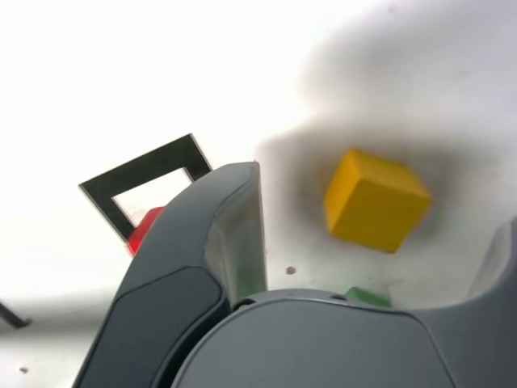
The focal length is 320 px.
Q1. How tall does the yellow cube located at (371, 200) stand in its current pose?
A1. 0.041 m.

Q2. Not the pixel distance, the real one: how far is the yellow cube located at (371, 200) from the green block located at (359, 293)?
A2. 0.115 m.

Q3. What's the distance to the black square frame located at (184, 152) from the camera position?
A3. 0.204 m.

